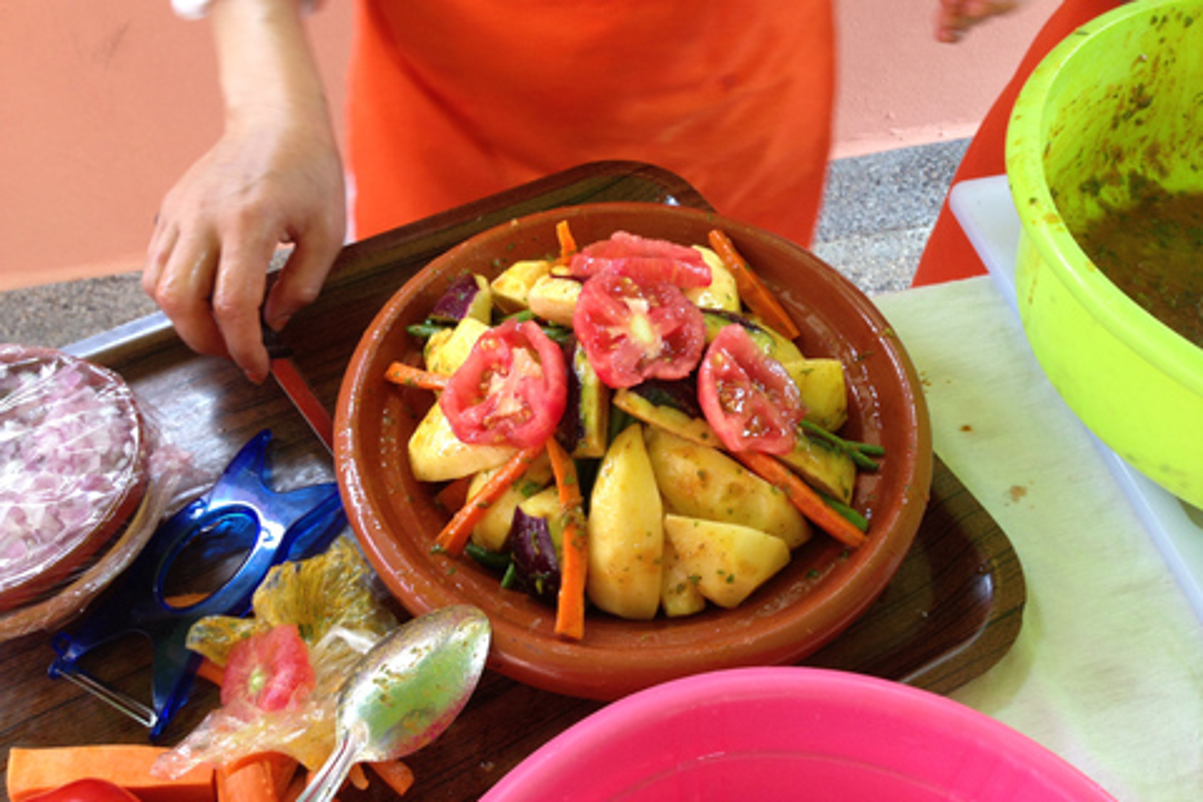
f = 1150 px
**check: width of the cooked potato wedge at (625, 532) < 2 centimeters? (Y/N)**
N

**check: width of the cooked vegetable pile at (632, 429) < 38 centimeters? (Y/N)**
Y

**Please tell me how long the sliced tomato at (642, 261) is. (Unit: cm) Round it. Number only.**
7

**Next: overall length of the cooked potato wedge at (625, 532). (Unit: cm) Round it. Number only.**
8

